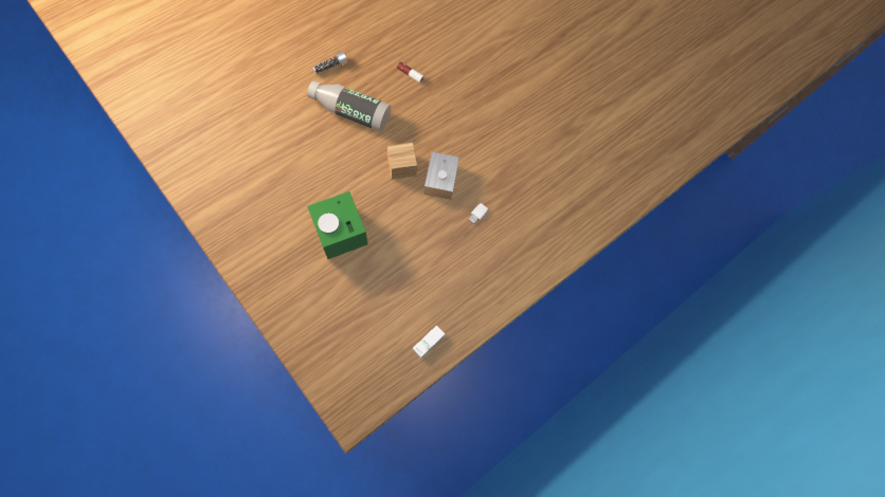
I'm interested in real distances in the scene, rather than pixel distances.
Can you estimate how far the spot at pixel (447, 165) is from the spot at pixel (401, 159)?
3.0 inches
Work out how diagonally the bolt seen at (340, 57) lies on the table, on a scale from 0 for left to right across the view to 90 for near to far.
30°
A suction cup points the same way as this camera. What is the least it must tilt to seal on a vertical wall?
72°
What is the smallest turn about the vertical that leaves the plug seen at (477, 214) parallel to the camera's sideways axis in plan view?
51°
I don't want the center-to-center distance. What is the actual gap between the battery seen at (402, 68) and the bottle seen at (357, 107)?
3.2 inches
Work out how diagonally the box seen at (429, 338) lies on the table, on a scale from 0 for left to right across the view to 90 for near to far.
44°
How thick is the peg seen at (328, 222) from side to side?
1.2 inches
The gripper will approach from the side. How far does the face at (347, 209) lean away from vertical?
90°
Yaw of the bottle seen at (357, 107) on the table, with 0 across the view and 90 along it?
22°
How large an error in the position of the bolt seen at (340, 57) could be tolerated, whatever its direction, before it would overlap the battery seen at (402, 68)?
3.4 inches
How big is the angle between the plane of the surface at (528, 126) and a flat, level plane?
0°
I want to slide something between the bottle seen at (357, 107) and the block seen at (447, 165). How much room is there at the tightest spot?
3.8 inches
